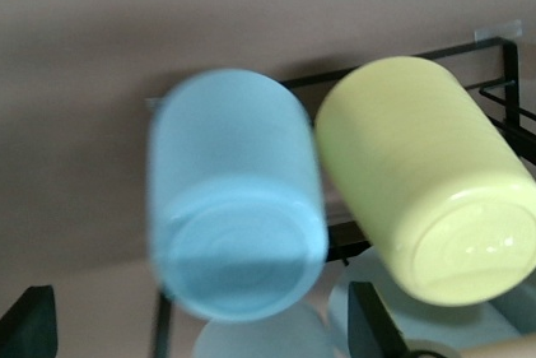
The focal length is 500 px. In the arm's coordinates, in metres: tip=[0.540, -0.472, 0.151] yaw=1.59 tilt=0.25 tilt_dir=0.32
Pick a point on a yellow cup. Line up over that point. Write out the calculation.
Yellow cup: at (430, 177)
Going straight down, the gripper lands at: (204, 265)
Gap right in the picture ≈ 0.076 m
Gap up in the picture ≈ 0.037 m
Picture right, in the arm's axes = (cos(yaw), sin(yaw)) = (cos(1.59), sin(1.59)) = (-0.019, 1.000)
Picture up, in the arm's axes = (-sin(yaw), cos(yaw)) = (-1.000, -0.019)
Move = gap right * picture right + gap up * picture up = 0.076 * (-0.019, 1.000) + 0.037 * (-1.000, -0.019) = (-0.038, 0.075) m
Goal = tip + move = (0.540, -0.472) + (-0.038, 0.075) = (0.502, -0.397) m
Distance to move = sqrt((-0.038)^2 + 0.075^2) = 0.084 m
Already lined up (within 0.02 m)? 0.084 >= 0.02, so no
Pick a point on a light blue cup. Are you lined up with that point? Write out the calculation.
Light blue cup: at (232, 201)
Going straight down, the gripper lands at: (204, 265)
Gap right in the picture ≈ 0.010 m
Gap up in the picture ≈ 0.026 m
Picture right, in the arm's axes = (cos(yaw), sin(yaw)) = (cos(1.59), sin(1.59)) = (-0.019, 1.000)
Picture up, in the arm's axes = (-sin(yaw), cos(yaw)) = (-1.000, -0.019)
Move = gap right * picture right + gap up * picture up = 0.010 * (-0.019, 1.000) + 0.026 * (-1.000, -0.019) = (-0.026, 0.010) m
Goal = tip + move = (0.540, -0.472) + (-0.026, 0.010) = (0.514, -0.462) m
Distance to move = sqrt((-0.026)^2 + 0.010^2) = 0.028 m
Lined up (within 0.02 m)? 0.028 >= 0.02, so no
